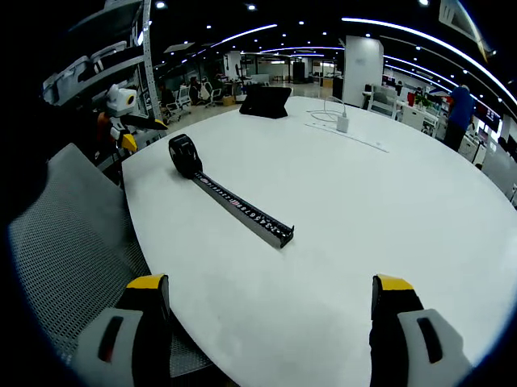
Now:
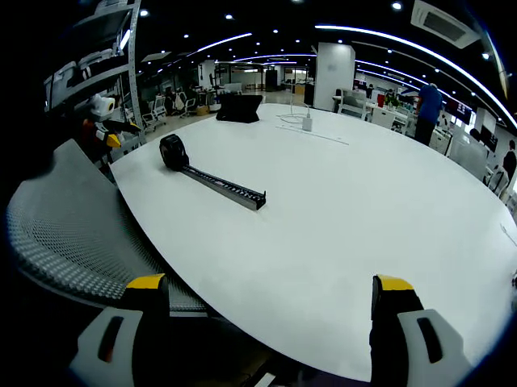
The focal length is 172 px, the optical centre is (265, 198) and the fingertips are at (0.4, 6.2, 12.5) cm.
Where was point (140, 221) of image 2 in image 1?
[139, 235]
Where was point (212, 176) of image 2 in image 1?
[227, 191]
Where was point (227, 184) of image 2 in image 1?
[245, 206]
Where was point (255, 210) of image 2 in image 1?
[278, 248]
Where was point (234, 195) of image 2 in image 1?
[253, 223]
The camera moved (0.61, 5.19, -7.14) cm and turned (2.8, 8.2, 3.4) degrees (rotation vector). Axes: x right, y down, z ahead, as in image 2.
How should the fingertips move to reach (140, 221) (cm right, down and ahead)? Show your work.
Same point in image 1: (139, 235)
Lens distortion: too large to triangulate
Depth by eye: about 25.5 cm
Right of the camera: about -23.0 cm
Down from the camera: about 4.3 cm
Offset = (right, down, depth) - fingertips = (-23.0, 4.3, 25.5) - (0.4, 6.2, 12.5) = (-23.4, -1.9, 13.0) cm
Would closing now pinch that exact spot? no
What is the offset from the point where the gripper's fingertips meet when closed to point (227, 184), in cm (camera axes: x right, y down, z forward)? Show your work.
Same point in image 1: (245, 206)
Lens distortion: small
Corrected for the turn = (245, 206) rotated by (-2.8, -8.2, -3.4) degrees = (220, 217)
Disparity in y = 217 - 184 = 33 px
Pixels from centre = 217 - 198 = 19 px
Depth = (focal length * move down - pixels from centre * move ahead) / disparity = (172 * 5.19 - 19 * (-7.14)) / 33 = (892.68 - (-135.66)) / 33 = 1028.34 / 33 = 31.2 cm
Right of the camera = (x - centre x) * depth / focal length = (227 - 265) * 31.2 / 172 = -6.9 cm
Down from the camera = (y - centre y) * depth / focal length = (184 - 198) * 31.2 / 172 = -2.5 cm
Offset = (right, down, depth) - fingertips = (-6.9, -2.5, 31.2) - (0.4, 6.2, 12.5) = (-7.3, -8.7, 18.7) cm
Would closing now pinch that exact spot? no
